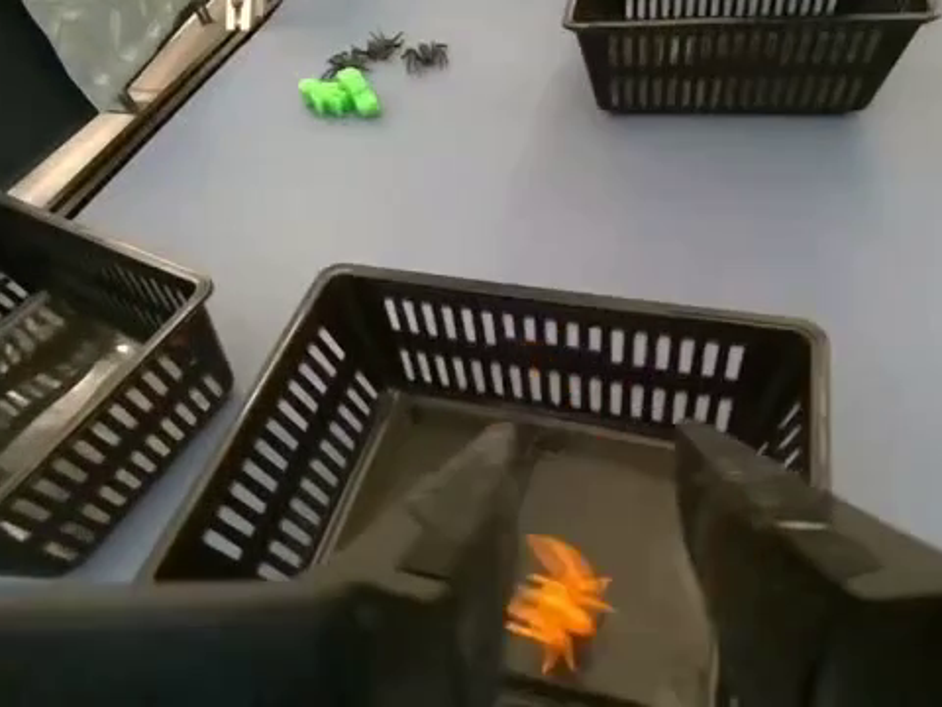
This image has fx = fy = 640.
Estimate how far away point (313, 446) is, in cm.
20.1
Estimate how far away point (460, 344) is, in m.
0.211
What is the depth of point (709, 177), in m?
0.292
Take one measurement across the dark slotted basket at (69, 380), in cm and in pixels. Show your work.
True size: about 12.3 cm
Opposite edges: (68, 222), (68, 568)
Apparent size = 568 - 222 = 346 px
